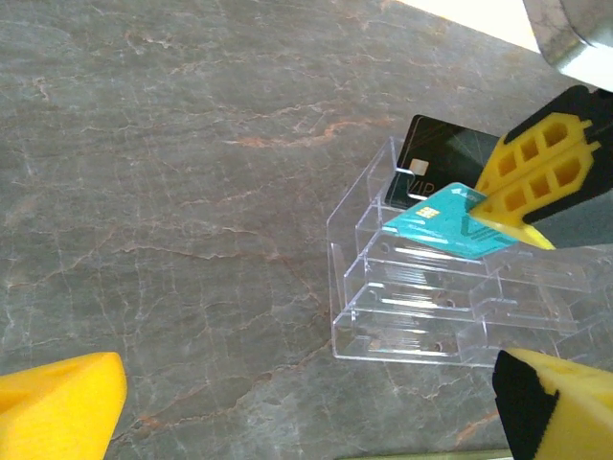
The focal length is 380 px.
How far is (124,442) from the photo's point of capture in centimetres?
18.6

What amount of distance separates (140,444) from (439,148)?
0.738ft

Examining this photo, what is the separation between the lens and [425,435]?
0.237m

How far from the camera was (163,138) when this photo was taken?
0.281 m

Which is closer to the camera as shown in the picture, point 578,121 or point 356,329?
point 578,121

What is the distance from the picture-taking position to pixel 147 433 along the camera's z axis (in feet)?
0.625

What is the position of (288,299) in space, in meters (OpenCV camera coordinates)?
(-0.009, 0.046, 0.251)

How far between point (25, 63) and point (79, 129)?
0.071 meters

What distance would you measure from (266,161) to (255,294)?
11.2cm

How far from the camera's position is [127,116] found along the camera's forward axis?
28.0 centimetres

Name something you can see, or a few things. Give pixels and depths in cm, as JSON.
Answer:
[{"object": "teal credit card", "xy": [437, 223], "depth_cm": 20.6}]

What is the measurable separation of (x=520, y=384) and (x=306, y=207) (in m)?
0.222

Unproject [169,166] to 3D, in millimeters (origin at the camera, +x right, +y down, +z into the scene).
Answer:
(-96, -47, 271)

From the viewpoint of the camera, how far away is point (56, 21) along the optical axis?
30.2 cm

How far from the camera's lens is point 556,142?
163 mm

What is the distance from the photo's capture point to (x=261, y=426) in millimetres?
209

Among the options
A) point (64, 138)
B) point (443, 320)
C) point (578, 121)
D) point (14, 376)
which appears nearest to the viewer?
point (14, 376)

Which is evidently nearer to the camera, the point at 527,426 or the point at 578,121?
the point at 527,426
